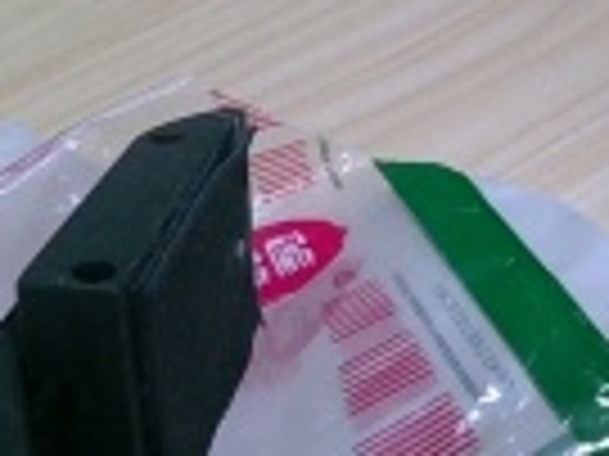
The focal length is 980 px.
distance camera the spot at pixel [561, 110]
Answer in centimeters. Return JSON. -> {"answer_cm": 23.8}
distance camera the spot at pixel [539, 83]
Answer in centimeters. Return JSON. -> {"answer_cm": 24.5}
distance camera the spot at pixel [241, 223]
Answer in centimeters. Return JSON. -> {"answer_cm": 10.0}
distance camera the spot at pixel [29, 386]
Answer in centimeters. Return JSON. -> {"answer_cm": 7.7}
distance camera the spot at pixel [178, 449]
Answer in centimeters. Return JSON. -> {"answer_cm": 8.2}
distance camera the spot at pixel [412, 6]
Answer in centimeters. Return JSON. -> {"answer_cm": 27.0}
